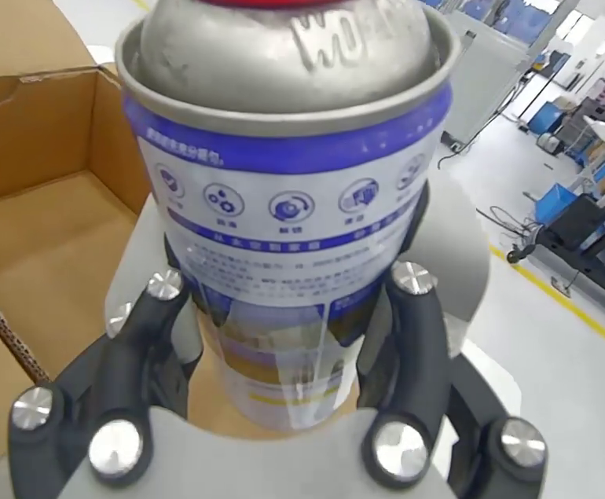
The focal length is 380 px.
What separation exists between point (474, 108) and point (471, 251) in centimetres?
357.8

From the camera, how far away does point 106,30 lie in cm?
222.0

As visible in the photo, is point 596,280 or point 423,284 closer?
point 423,284

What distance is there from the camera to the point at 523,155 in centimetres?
414.1

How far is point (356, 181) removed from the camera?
6.4 centimetres

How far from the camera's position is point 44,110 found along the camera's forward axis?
37.2 centimetres

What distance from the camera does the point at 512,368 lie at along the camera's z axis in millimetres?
1679

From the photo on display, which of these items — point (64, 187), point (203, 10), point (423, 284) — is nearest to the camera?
point (203, 10)

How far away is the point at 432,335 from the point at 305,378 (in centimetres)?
4.6

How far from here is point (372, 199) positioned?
7.0 cm

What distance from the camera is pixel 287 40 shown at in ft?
0.17

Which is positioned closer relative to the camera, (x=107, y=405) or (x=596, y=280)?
(x=107, y=405)

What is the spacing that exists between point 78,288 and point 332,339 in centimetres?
37.2

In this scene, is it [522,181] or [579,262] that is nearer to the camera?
[579,262]

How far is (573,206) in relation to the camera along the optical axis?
231.6 centimetres

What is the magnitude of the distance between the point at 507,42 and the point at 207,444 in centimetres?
371.1

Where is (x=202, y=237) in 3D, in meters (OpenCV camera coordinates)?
(-0.021, -0.002, 0.076)

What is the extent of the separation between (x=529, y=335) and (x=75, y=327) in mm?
2049

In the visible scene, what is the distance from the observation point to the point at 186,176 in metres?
0.07

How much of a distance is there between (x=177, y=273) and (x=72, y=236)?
39.9cm

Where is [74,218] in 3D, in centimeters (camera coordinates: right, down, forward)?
(-27.7, -3.5, 43.0)

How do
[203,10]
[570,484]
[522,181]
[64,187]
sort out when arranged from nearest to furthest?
[203,10], [64,187], [570,484], [522,181]

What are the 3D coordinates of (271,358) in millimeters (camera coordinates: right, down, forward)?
(-9, 29, 105)
